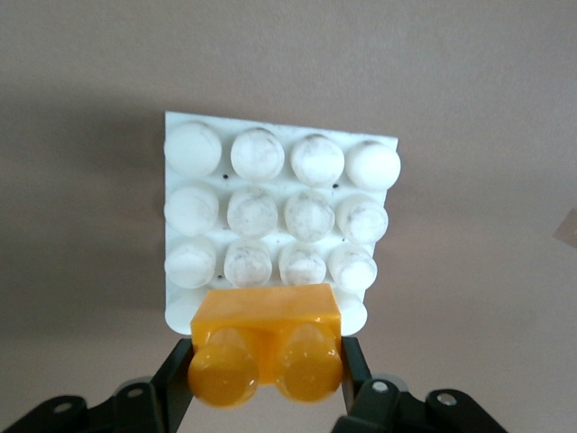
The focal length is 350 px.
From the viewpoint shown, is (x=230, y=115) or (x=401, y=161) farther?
(x=401, y=161)

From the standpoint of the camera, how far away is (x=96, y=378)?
9.21 inches

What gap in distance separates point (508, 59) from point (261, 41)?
0.455 ft

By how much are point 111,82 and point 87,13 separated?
0.03m

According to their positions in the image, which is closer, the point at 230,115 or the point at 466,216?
the point at 230,115

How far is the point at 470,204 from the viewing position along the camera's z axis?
0.23 meters

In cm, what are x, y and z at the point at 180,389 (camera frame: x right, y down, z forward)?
(-4.3, 6.6, 13.5)

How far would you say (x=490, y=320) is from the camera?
0.866 feet

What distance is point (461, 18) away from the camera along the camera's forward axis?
185 mm

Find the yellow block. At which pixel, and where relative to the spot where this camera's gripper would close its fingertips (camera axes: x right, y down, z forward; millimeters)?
[268,347], offset (1, -10, -22)

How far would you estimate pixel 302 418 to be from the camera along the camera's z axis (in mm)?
274

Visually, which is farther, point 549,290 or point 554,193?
point 549,290

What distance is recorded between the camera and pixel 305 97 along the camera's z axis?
7.45 inches

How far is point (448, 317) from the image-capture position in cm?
25.7

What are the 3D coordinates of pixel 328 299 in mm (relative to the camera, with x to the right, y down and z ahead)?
(17, 36, 160)

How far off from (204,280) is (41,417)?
9.6 centimetres

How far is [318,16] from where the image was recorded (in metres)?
0.18

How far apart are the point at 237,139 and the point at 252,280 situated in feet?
0.24
